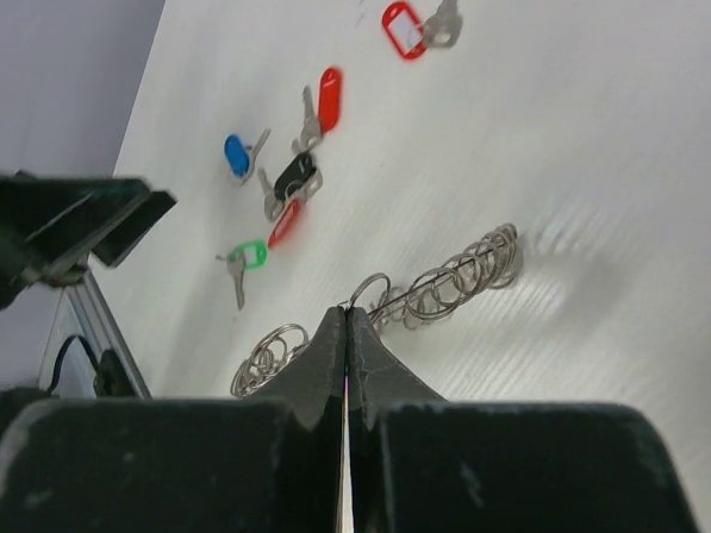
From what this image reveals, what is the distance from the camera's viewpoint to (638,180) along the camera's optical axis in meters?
0.213

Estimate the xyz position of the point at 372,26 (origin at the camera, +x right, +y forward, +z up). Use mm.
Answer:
(12, 326, 170)

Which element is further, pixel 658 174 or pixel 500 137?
pixel 500 137

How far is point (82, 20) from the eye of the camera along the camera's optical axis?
0.554 meters

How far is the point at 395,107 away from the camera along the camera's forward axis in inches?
12.17

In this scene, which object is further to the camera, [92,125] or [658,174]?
[92,125]

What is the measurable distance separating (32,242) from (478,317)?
27.0 centimetres

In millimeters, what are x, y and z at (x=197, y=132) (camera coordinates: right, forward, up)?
(-165, 481, 140)

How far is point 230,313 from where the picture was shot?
426mm

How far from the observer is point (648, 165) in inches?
8.29

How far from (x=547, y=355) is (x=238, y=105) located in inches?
13.58

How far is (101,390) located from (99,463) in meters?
0.648

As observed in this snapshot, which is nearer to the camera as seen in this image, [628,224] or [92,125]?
[628,224]

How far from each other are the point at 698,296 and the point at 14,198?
37.0cm

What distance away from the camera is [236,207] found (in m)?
0.427

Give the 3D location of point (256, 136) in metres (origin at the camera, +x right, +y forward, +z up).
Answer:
(-0.088, 0.411, 0.116)

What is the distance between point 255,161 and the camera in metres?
0.410

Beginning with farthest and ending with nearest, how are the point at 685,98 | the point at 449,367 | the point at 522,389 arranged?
the point at 449,367 → the point at 522,389 → the point at 685,98

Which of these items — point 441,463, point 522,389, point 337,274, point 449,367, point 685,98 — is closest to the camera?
point 441,463

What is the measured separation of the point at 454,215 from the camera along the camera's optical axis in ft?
0.906

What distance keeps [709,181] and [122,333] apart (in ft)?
1.983

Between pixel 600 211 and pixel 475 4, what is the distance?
0.478 feet

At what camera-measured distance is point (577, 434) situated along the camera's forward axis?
3.3cm
